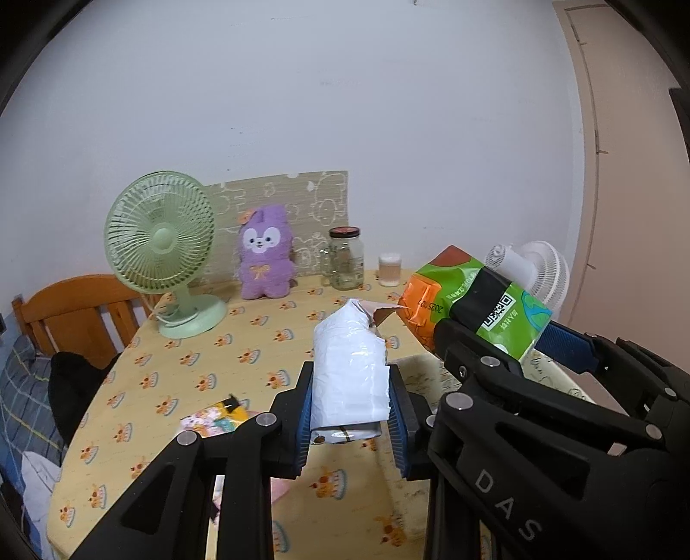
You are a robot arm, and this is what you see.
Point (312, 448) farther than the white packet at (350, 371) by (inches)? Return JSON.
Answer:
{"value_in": 6.8}
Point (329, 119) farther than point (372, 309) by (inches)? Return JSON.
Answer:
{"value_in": 17.3}
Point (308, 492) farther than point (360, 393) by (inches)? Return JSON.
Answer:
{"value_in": 5.1}
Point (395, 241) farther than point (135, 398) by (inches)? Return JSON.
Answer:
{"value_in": 16.9}
